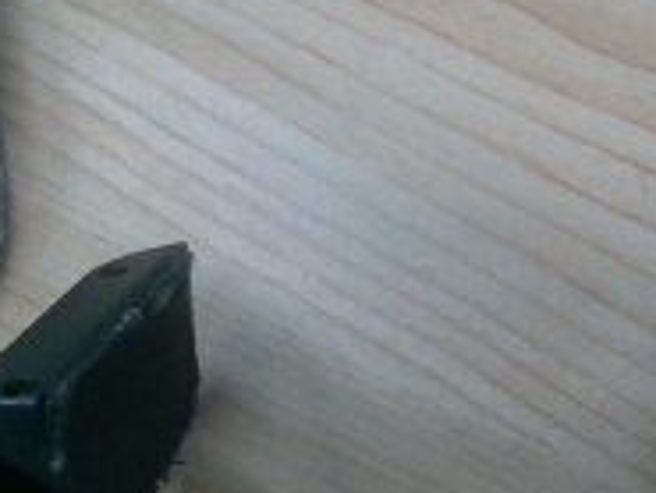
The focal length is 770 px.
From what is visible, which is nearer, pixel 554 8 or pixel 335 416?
pixel 335 416

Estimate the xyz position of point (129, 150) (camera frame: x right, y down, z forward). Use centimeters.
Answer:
(-3.1, -1.5, 12.7)

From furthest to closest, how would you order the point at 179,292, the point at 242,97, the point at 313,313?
the point at 242,97
the point at 313,313
the point at 179,292

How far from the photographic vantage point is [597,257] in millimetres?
111

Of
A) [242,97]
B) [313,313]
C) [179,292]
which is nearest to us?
[179,292]

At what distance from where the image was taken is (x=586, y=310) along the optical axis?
10.7 cm

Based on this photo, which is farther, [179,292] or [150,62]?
[150,62]

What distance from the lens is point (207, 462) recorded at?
10.1 centimetres

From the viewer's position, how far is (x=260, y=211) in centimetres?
12.0

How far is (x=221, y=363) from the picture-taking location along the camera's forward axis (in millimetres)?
108

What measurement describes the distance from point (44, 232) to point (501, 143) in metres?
0.07

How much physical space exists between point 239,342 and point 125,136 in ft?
0.14

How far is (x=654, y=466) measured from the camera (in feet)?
0.31

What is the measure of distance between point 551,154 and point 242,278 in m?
0.05

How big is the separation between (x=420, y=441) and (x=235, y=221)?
0.04 m

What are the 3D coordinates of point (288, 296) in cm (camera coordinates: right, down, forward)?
(-0.5, 0.7, 11.2)

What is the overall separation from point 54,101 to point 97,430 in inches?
3.17

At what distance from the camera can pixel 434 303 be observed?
110 mm

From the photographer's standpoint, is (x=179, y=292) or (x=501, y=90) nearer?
(x=179, y=292)

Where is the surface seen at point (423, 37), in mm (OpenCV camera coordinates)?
(17, -37, 135)

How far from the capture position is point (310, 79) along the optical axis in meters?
0.13

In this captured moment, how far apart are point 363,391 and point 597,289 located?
37 millimetres

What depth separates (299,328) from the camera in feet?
0.36
